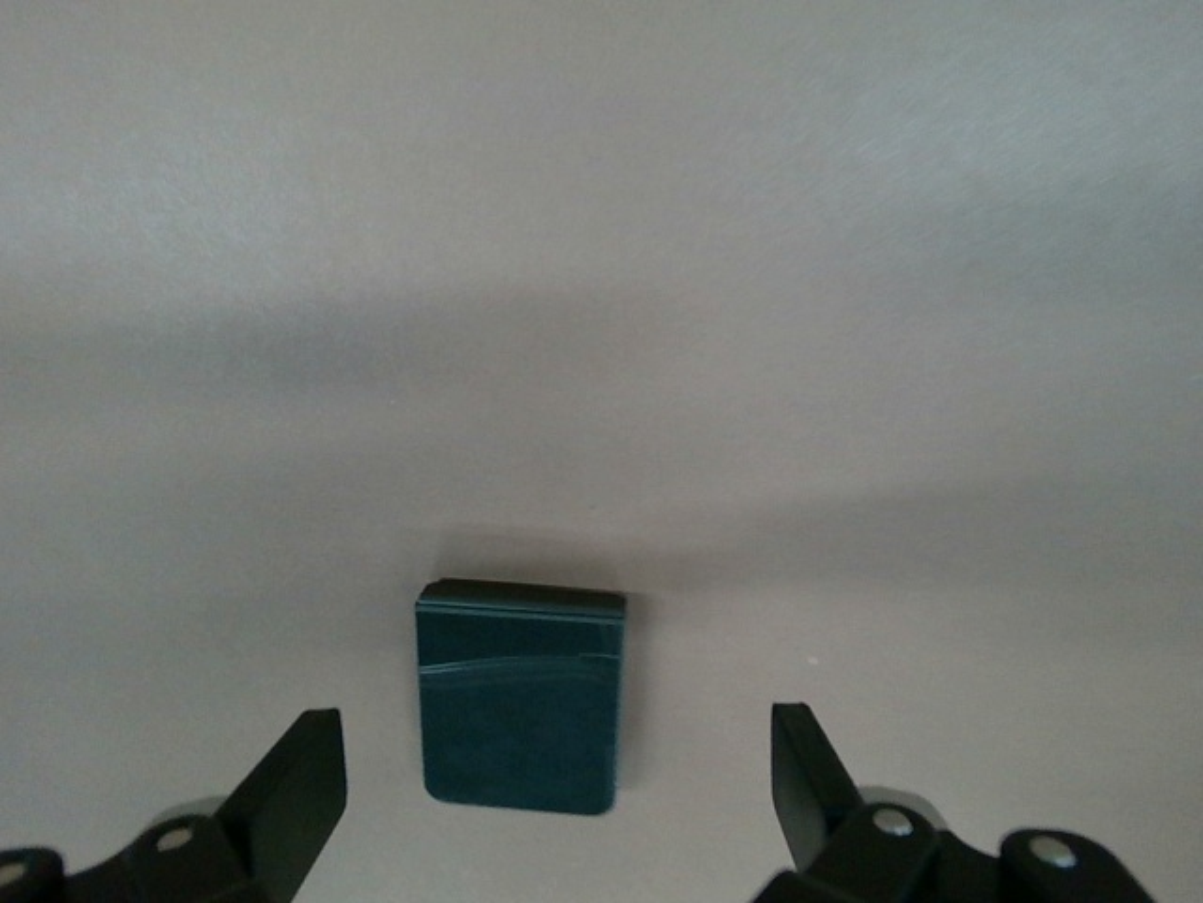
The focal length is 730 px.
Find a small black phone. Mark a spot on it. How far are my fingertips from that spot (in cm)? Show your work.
Where the fingertips would meet: pixel (558, 719), depth ≈ 16.4 cm
Small black phone: pixel (521, 697), depth ≈ 24.5 cm
Ahead = object depth - fingertip depth = 24.5 - 16.4 = 8.1 cm
Right of the fingertips ≈ -1.8 cm
Down from the fingertips ≈ 2.2 cm
Total distance = √(ahead² + right² + down²) = √(8.1² + (-1.8)² + 2.2²) = 8.6 cm
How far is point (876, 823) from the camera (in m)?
0.103
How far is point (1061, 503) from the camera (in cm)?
23.0
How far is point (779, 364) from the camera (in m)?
0.226
